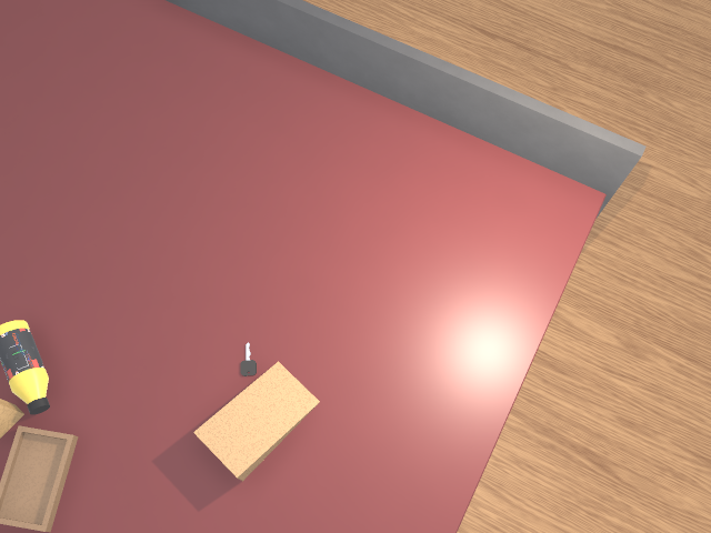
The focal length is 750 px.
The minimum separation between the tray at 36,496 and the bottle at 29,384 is 2 cm.
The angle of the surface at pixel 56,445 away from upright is 90 deg.
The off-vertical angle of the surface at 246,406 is 71 deg.
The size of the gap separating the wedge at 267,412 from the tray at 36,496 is 19 cm.
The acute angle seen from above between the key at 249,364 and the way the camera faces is 3 deg.
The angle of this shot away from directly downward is 21 deg.
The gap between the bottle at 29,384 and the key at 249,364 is 29 cm.
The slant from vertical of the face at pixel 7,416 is 0 deg.
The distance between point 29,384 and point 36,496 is 17 cm.
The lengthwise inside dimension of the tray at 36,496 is 12 cm.
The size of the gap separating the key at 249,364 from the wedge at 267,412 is 1 cm.
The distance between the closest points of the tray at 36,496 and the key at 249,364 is 26 cm.
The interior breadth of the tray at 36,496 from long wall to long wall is 7 cm.
